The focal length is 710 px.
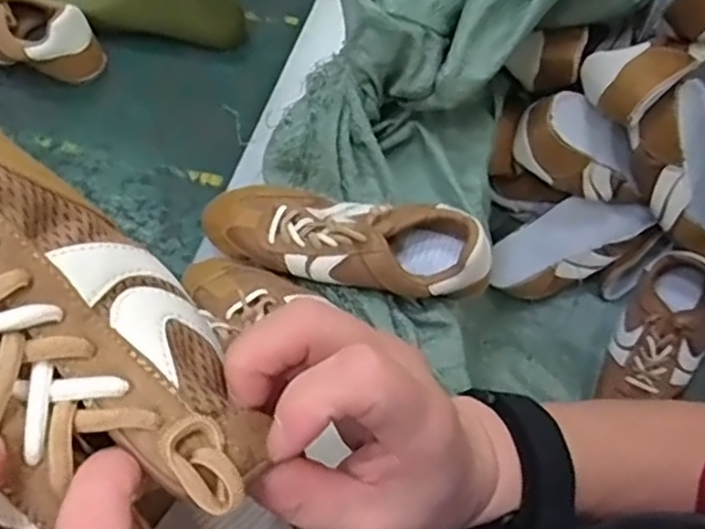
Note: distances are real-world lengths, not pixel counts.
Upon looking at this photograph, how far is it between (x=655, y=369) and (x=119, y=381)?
0.79 meters

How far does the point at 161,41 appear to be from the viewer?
2.948 ft

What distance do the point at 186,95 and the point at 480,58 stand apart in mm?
384

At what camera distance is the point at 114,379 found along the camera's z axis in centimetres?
20.6

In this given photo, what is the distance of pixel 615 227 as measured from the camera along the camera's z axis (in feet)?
3.01

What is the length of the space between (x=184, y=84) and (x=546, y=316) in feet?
1.82

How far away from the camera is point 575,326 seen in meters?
0.95

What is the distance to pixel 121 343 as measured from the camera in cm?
21.2

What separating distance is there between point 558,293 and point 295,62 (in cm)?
46.8

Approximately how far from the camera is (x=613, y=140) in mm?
803

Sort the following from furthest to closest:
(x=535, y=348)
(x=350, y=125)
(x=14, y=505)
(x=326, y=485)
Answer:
(x=535, y=348)
(x=350, y=125)
(x=326, y=485)
(x=14, y=505)

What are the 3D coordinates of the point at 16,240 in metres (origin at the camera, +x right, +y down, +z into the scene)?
(-0.100, -0.007, 0.211)

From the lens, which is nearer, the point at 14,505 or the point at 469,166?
the point at 14,505

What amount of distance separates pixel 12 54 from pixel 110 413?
72.8cm

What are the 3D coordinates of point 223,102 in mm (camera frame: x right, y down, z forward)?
(-152, -191, 826)

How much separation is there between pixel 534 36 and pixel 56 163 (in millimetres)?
531

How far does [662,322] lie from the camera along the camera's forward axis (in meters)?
0.86

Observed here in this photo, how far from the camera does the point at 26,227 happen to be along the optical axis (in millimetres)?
214

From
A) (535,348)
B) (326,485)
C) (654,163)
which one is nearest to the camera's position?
(326,485)

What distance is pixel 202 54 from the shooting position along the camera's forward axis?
2.909ft

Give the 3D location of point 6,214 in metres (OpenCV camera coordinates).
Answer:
(-0.103, -0.015, 0.211)

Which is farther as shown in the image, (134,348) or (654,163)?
(654,163)
